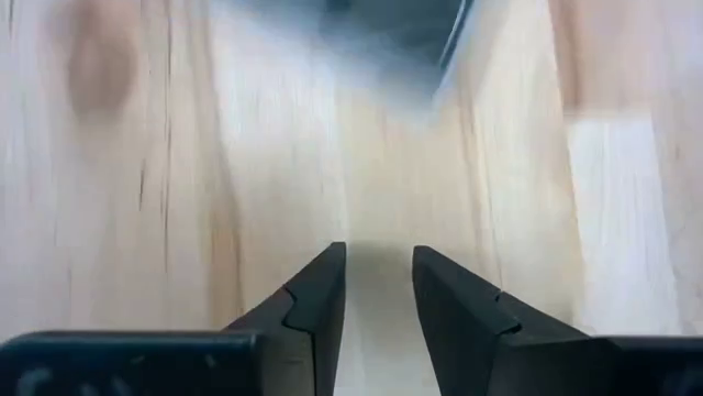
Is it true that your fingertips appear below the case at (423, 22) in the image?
yes
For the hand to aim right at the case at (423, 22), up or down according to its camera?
up
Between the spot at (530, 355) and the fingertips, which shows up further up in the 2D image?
the fingertips
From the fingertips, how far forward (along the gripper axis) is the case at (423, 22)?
about 35 millimetres
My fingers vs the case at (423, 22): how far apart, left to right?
13 millimetres right
